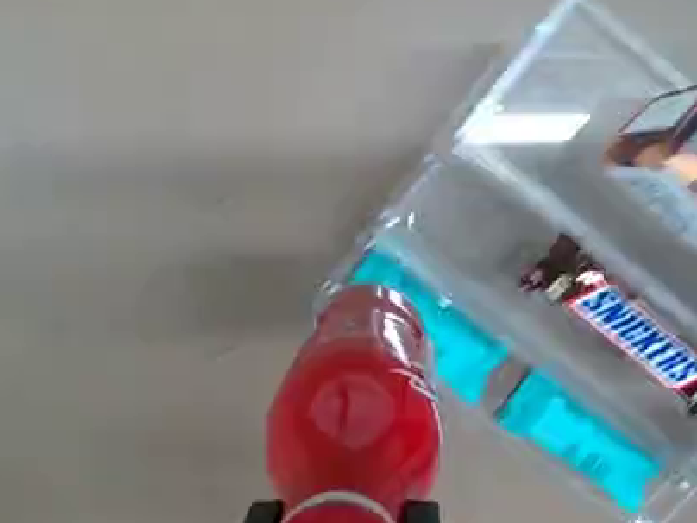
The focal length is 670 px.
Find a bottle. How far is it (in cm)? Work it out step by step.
Location: (354, 422)
Endpoints: (272, 480), (432, 483)
Span in pixels = √((432 - 272)² + (483 - 480)²) = 160 px
Real span ≈ 4.1 cm
Distance = focal length · real span / span in pixels = 670 · 4.1 / 160 = 17.2 cm
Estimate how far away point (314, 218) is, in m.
0.477
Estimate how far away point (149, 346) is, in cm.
50.3
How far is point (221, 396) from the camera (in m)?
0.510
